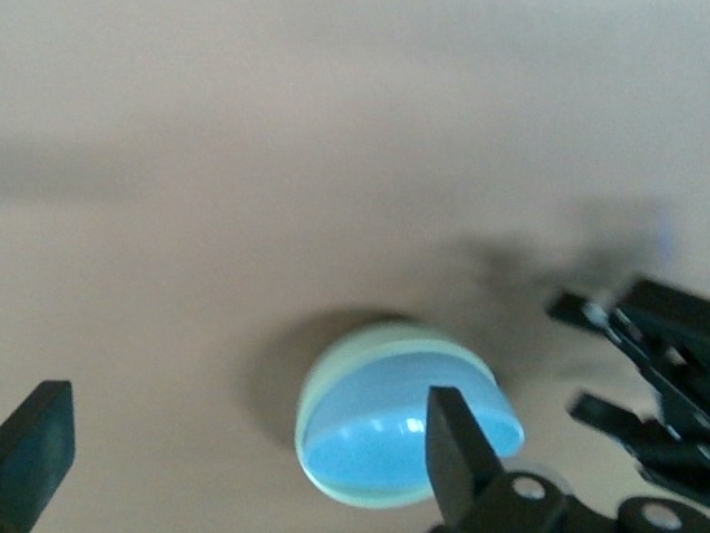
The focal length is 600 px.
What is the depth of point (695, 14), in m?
0.350
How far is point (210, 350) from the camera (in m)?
0.394
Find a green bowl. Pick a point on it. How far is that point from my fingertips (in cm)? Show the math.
Where the fingertips would meet: at (250, 418), depth ≈ 16.4 cm
Green bowl: at (323, 389), depth ≈ 36.0 cm
Ahead = object depth - fingertip depth = 36.0 - 16.4 = 19.6 cm
Right of the fingertips ≈ 3.1 cm
Down from the fingertips ≈ 5.7 cm
Straight-line distance = √(ahead² + right² + down²) = √(19.6² + 3.1² + 5.7²) = 20.6 cm
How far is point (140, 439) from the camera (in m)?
0.416
